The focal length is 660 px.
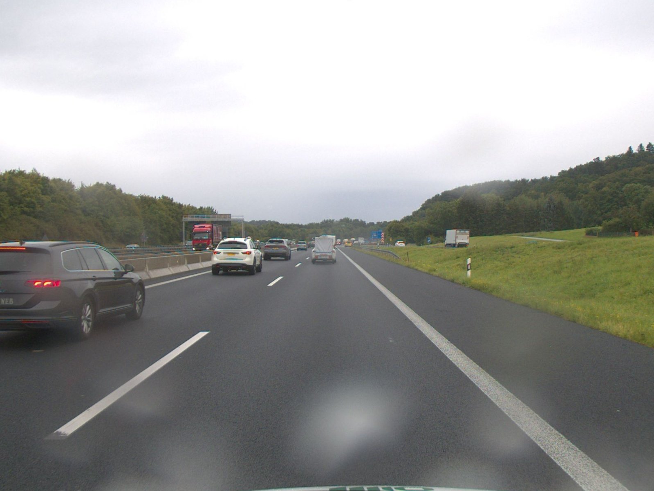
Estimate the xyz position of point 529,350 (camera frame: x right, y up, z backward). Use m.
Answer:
(2.92, -1.45, -9.48)

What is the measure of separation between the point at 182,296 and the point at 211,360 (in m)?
10.4

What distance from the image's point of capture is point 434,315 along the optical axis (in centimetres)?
1426

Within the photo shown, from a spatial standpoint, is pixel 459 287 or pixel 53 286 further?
pixel 459 287

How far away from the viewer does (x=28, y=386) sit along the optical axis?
7174 millimetres

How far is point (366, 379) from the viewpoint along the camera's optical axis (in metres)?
7.56

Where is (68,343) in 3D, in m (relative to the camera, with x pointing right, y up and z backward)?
(-3.64, -1.31, -9.44)

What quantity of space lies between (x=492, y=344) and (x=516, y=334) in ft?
4.75

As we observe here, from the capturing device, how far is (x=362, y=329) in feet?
39.2

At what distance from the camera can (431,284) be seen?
2440cm

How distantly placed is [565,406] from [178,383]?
4002mm

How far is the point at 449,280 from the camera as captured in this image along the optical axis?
27238 mm

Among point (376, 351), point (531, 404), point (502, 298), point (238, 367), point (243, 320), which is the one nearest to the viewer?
point (531, 404)

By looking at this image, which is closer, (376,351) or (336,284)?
(376,351)

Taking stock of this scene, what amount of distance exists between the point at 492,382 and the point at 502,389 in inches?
11.7

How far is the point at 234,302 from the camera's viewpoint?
670 inches

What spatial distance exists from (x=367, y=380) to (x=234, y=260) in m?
22.3

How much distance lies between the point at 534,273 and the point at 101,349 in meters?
23.2

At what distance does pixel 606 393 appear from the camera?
6.85m

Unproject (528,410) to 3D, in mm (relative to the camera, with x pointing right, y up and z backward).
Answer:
(1880, -1465, -6120)

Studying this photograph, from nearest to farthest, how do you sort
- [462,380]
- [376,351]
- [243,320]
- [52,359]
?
1. [462,380]
2. [52,359]
3. [376,351]
4. [243,320]

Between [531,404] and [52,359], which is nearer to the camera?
[531,404]

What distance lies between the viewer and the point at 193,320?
12981 millimetres
